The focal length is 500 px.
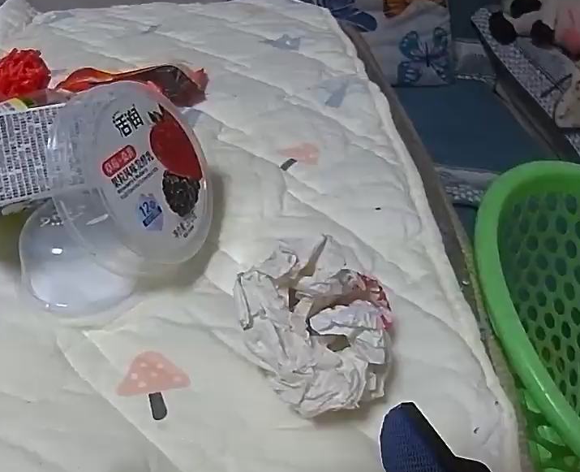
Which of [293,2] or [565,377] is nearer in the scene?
[565,377]

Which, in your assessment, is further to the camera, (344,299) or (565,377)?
(565,377)

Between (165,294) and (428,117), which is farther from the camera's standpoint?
(428,117)

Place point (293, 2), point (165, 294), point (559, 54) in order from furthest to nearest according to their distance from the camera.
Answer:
point (559, 54), point (293, 2), point (165, 294)

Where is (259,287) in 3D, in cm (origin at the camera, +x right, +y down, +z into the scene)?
(-1.1, 1.8, 17.5)

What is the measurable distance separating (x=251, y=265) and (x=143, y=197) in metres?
0.064

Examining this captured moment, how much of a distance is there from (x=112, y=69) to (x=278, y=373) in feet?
1.135

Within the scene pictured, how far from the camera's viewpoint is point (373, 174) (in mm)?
310

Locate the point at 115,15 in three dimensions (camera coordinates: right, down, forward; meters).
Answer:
(-0.198, -0.271, 0.536)

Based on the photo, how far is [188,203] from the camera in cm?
23.5

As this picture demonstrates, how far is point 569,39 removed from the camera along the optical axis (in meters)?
0.990

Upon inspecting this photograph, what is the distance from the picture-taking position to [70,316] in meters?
0.206

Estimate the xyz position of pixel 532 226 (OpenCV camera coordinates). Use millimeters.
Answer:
(191, -10, 357)

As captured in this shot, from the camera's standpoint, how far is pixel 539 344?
44.2 centimetres

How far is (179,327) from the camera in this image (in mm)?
209

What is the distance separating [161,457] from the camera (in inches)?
6.46

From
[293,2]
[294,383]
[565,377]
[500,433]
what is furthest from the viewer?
[293,2]

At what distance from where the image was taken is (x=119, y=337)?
0.202m

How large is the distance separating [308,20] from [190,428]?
0.495 meters

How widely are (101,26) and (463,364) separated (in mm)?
505

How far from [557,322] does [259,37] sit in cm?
40.4

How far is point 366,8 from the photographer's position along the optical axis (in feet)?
3.637

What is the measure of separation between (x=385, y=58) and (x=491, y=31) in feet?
1.122
